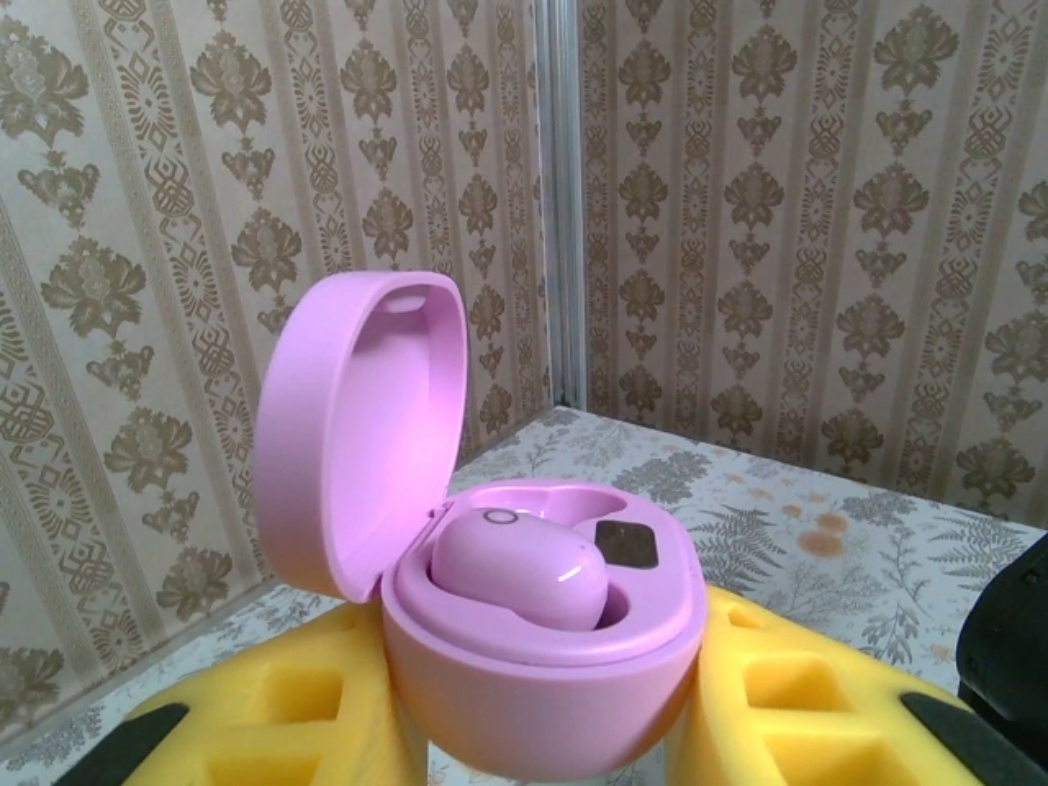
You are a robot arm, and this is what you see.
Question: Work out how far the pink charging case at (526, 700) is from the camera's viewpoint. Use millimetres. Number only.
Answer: 61

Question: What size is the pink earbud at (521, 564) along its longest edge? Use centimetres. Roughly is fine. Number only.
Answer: 2

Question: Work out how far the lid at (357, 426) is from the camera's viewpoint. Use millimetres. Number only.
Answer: 86

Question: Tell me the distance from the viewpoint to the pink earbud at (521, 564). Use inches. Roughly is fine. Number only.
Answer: 3

